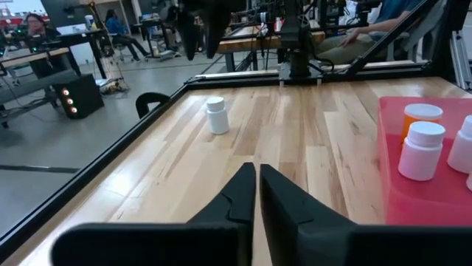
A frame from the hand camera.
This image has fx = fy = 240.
the white bottle at (422, 150) left/right of gripper: right
sideways alignment to the cap at (426, 132): right by 0.219 m
